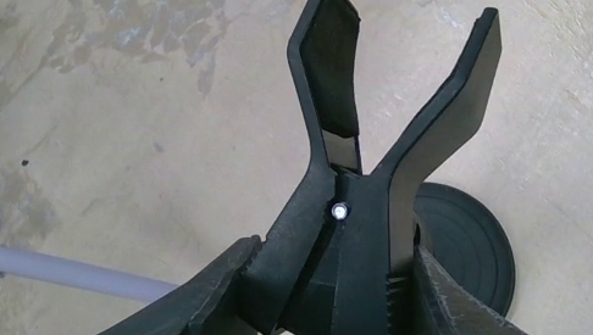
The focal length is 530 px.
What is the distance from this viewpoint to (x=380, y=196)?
0.11m

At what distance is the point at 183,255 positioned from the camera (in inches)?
15.22

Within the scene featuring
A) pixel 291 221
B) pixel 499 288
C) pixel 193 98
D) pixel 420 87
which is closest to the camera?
pixel 291 221

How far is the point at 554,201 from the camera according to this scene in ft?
1.01

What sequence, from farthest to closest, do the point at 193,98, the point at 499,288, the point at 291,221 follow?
1. the point at 193,98
2. the point at 499,288
3. the point at 291,221

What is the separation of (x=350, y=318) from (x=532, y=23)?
0.30 meters

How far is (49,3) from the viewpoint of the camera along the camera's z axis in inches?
19.59

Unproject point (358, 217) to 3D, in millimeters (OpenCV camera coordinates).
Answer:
(14, 11, 114)

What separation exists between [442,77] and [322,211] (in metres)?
0.27

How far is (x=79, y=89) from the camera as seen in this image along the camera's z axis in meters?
0.46

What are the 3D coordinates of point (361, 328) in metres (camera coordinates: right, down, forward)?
(0.014, 0.034, 0.110)

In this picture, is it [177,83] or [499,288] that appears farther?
[177,83]

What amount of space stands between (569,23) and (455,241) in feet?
0.55

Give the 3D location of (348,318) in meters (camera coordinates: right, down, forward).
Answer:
(0.011, 0.032, 0.111)

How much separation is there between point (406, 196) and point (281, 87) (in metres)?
0.28

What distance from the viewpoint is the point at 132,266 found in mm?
399

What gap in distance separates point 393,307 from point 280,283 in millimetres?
25

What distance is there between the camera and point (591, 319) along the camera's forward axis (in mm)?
286

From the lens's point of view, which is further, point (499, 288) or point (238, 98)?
point (238, 98)

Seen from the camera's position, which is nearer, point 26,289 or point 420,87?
point 420,87

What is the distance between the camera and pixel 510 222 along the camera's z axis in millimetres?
315

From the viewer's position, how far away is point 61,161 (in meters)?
0.45
